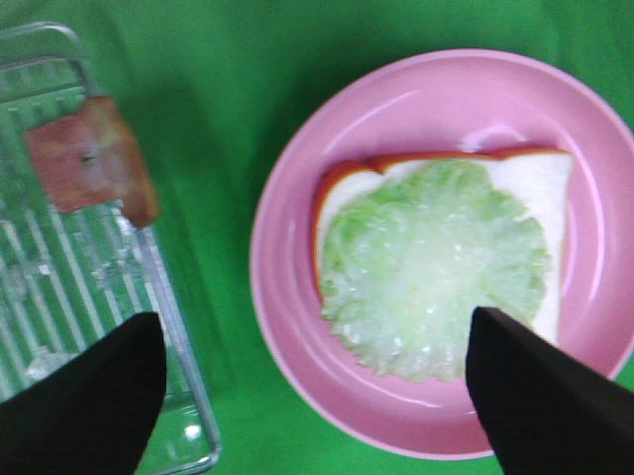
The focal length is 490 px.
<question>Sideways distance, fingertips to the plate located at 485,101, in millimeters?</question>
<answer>To be in line with the plate located at 485,101, the fingertips should slide 88 mm right.</answer>
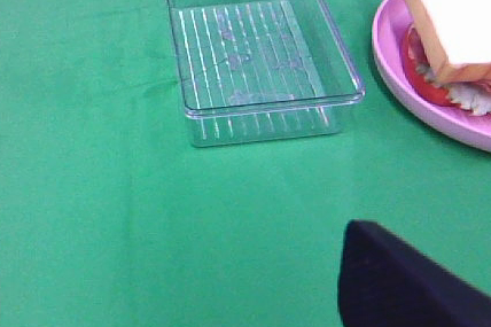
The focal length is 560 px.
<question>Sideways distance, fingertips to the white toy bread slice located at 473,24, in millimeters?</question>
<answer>To be in line with the white toy bread slice located at 473,24, the fingertips should slide 240 mm right.</answer>
